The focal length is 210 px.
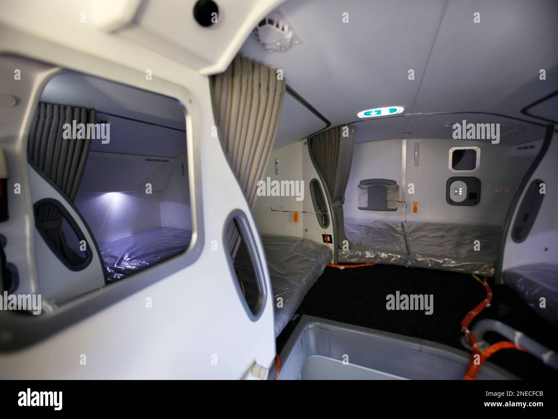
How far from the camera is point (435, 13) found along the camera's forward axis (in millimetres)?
1026

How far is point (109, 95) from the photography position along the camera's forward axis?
5.34 ft

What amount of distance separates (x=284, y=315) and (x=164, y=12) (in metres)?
2.04

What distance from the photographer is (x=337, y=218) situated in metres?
3.50

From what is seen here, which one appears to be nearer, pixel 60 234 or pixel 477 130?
pixel 60 234

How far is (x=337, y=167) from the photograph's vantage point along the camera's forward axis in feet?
10.5

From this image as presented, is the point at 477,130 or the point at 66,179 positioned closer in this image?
the point at 66,179

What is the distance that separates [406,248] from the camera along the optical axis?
3339 millimetres

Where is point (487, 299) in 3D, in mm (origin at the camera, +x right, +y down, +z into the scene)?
(2224, 955, 2249)

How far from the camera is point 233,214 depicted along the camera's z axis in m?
1.23

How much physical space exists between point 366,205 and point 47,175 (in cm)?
497

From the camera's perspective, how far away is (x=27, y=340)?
54cm

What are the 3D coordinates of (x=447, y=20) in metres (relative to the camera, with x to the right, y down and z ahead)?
(0.85, -0.95, 1.07)

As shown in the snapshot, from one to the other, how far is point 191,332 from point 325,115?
2.52 m

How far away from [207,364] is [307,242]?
2.64 m

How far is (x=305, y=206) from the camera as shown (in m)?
3.70

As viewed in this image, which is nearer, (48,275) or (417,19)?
(417,19)

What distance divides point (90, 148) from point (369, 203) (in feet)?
16.3

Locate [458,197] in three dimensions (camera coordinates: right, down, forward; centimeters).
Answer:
(367, -24, 432)

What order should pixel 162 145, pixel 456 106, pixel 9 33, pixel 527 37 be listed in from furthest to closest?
pixel 162 145, pixel 456 106, pixel 527 37, pixel 9 33

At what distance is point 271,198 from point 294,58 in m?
2.78

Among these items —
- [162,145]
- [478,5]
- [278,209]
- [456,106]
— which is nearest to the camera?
[478,5]

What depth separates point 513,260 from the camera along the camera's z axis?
2.54 m
